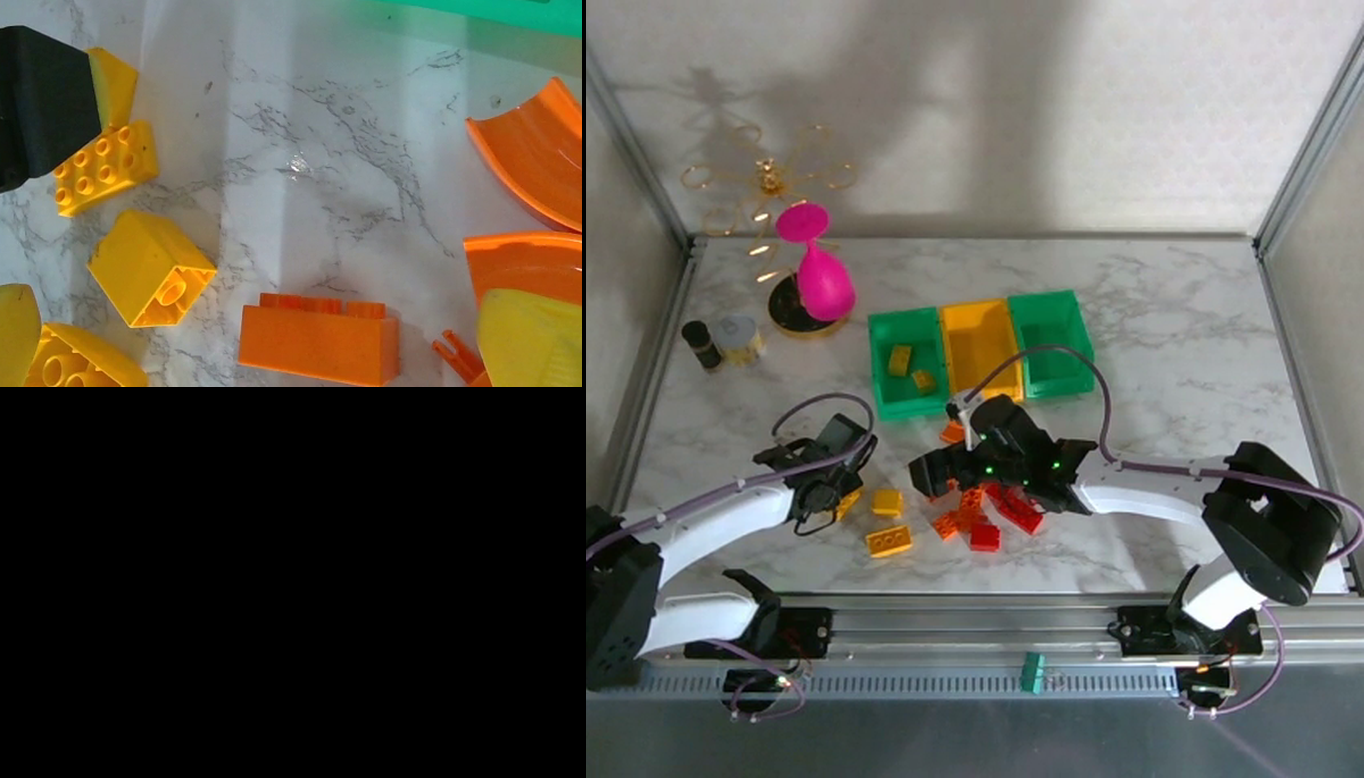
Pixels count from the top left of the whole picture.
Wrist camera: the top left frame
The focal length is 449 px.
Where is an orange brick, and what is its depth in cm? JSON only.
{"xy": [319, 341], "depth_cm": 14.1}
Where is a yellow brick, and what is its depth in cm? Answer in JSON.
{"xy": [151, 265], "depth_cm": 17.9}
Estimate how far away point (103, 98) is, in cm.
20.5
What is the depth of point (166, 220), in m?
0.21
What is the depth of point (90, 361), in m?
0.19
